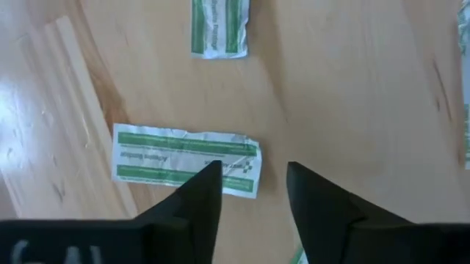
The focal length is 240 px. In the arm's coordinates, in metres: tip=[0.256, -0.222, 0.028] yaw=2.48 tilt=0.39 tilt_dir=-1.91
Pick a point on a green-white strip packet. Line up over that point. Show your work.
Green-white strip packet: pixel (186, 158)
Going straight down, the gripper lands at: (261, 166)
Error right in the image ≈ -0.047 m
Error up in the image ≈ 0.004 m
Image right, in the arm's axes = (cos(yaw), sin(yaw)) = (cos(2.48), sin(2.48)) = (-0.789, 0.614)
Image up, in the arm's axes = (-sin(yaw), cos(yaw)) = (-0.614, -0.789)
Move = error right * image right + error up * image up = -0.047 * (-0.789, 0.614) + 0.004 * (-0.614, -0.789) = (0.035, -0.032) m
New position = tip + move = (0.256, -0.222) + (0.035, -0.032) = (0.291, -0.254) m
Length of the move = sqrt(0.035^2 + (-0.032)^2) = 0.047 m
Lined up before the move (within 0.02 m)? 0.047 >= 0.02, so no
